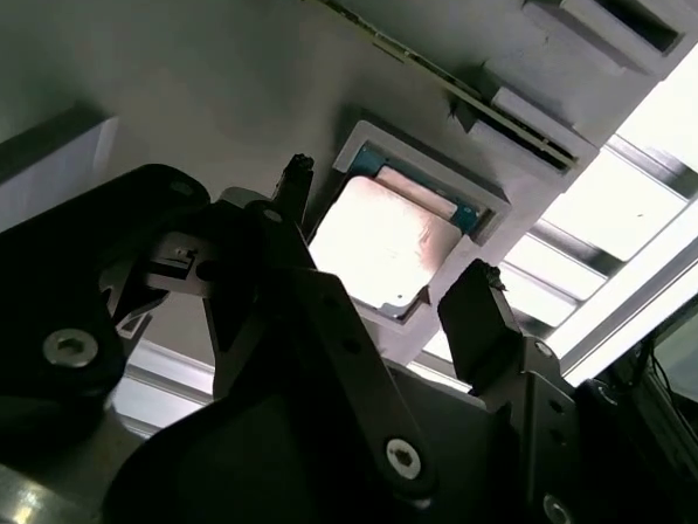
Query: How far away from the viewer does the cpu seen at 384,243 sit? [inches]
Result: Estimated at 6.1 inches.
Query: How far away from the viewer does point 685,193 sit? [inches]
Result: Estimated at 6.5 inches.
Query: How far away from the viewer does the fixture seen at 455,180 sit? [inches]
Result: Estimated at 5.7 inches.
